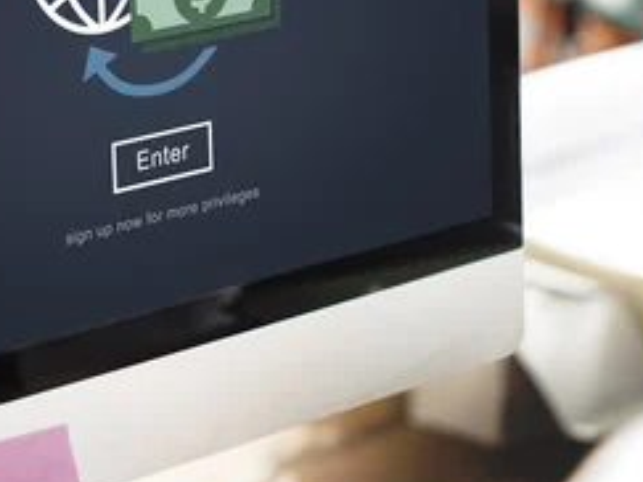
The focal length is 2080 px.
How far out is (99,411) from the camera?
125 centimetres

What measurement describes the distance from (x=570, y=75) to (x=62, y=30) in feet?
2.46

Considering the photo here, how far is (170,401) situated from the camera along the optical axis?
1.28 m

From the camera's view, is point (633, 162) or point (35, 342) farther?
point (633, 162)

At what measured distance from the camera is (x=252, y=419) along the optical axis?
4.35 feet

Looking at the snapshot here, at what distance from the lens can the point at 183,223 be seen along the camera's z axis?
1.26 meters

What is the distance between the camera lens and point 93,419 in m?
1.25

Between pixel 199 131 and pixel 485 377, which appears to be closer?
pixel 199 131

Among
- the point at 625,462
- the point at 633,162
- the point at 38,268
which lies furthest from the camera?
the point at 633,162

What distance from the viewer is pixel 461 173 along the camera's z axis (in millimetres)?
1379

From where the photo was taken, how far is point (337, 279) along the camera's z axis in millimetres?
1338

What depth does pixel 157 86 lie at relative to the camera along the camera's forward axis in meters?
1.22

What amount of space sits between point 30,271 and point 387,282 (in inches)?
10.2

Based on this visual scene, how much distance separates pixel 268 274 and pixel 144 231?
97mm

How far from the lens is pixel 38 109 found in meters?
1.18

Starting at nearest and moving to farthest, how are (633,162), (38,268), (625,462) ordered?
(38,268) < (625,462) < (633,162)

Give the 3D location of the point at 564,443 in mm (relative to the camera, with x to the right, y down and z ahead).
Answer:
(187, 156, 1597)

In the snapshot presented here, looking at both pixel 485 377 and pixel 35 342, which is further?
pixel 485 377

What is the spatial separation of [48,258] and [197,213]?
0.10 metres

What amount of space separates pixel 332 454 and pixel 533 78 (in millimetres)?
403

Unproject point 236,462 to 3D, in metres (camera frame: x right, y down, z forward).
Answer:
(-0.06, 0.17, 1.58)

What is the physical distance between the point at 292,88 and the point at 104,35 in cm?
14

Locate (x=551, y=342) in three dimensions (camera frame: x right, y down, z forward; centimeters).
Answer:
(18, 8, 162)
